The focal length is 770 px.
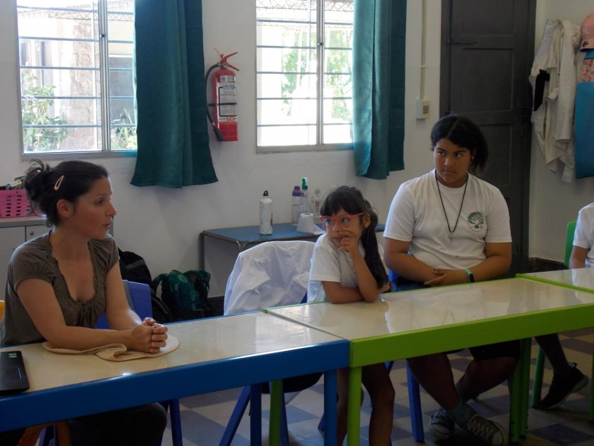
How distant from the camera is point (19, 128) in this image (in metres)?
3.86

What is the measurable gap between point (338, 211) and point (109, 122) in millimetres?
2146

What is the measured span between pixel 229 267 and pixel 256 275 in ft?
6.13

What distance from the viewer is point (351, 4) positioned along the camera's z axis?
484 centimetres

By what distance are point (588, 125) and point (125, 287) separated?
3.68 metres

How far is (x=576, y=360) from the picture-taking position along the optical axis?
375 cm

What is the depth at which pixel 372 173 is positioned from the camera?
4852 mm

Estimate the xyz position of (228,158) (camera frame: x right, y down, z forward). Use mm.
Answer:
(-400, -378, 4480)

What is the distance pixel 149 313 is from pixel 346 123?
2851 millimetres

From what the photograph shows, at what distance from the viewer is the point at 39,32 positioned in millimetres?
3896

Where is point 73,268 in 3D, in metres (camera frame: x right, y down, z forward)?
(-0.59, 0.12, 2.01)

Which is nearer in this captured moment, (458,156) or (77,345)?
(77,345)

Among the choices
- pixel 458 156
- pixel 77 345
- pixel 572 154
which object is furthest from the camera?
pixel 572 154

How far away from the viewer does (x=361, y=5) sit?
4719mm

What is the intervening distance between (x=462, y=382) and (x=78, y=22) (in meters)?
2.67

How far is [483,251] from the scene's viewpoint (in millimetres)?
2904

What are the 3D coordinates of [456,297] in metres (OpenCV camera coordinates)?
(0.51, 0.24, 2.43)

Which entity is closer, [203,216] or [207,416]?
[207,416]

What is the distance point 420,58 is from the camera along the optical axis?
16.6 feet

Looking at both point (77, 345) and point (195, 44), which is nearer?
point (77, 345)

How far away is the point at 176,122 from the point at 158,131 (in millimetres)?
114

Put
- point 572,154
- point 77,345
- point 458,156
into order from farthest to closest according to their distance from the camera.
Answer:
1. point 572,154
2. point 458,156
3. point 77,345

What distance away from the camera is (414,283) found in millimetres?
2842
